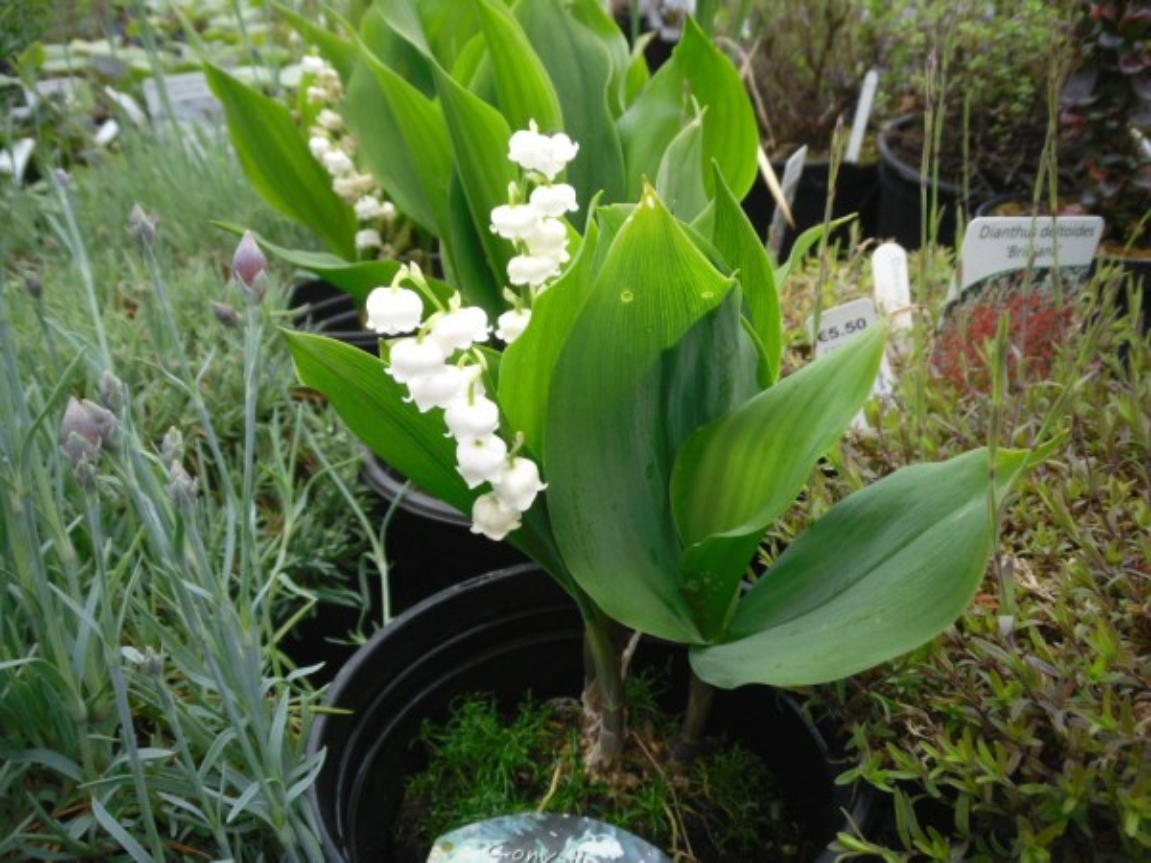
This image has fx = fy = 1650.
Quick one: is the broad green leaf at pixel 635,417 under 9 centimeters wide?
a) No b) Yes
b)
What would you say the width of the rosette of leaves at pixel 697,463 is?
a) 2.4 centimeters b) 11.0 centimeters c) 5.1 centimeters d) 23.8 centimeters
d)
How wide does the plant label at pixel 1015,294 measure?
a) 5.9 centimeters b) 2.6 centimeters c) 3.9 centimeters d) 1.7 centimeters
a)
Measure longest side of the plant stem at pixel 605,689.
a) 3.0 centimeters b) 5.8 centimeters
b)
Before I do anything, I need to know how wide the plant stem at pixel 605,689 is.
1.4 centimeters
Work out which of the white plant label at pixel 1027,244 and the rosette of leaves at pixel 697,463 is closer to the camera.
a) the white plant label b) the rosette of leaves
b)
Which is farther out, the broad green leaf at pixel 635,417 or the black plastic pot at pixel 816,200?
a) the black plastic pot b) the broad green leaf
a)
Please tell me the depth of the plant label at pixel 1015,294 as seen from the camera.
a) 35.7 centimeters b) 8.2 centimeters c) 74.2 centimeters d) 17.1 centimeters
c)
